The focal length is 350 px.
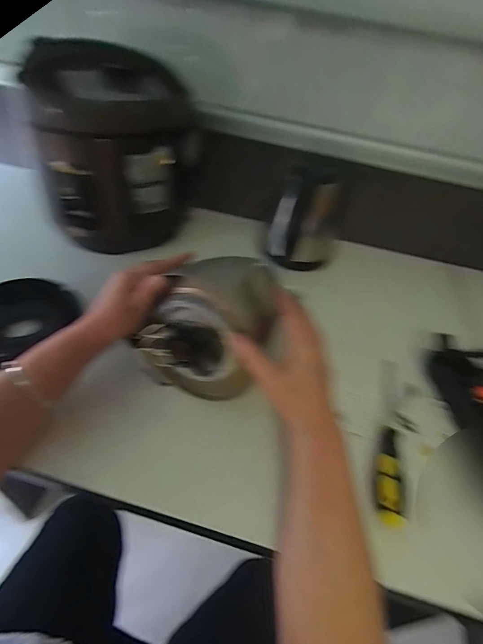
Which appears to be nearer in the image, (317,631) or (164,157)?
(317,631)

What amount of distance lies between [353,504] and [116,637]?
48.3cm

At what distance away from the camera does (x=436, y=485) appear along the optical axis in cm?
36.5

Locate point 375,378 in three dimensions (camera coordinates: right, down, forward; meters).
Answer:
(0.185, 0.078, 0.482)

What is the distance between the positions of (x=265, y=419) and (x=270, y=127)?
2.157ft

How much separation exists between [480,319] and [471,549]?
0.334 meters

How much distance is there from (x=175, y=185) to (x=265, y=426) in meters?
0.395

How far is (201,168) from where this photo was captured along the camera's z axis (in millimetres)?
591

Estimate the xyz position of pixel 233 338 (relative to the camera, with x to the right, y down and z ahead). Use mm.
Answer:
(-8, 16, 345)

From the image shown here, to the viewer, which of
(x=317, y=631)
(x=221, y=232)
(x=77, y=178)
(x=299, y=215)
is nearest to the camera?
(x=317, y=631)

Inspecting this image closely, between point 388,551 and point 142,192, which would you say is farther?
point 142,192

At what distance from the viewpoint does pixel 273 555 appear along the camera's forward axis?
0.314m

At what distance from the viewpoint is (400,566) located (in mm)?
318

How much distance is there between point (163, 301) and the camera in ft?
1.209

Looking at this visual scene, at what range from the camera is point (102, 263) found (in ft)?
2.155

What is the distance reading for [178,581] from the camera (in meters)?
0.865

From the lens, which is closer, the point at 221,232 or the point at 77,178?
the point at 77,178

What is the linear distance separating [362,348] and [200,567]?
0.735 meters

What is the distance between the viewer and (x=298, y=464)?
1.057 ft

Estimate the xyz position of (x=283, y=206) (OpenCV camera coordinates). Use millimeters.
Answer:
(70, -191, 579)

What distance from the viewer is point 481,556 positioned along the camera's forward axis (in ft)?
1.047

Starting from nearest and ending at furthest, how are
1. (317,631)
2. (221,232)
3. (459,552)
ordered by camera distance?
(317,631) → (459,552) → (221,232)

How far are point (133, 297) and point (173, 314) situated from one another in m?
0.045
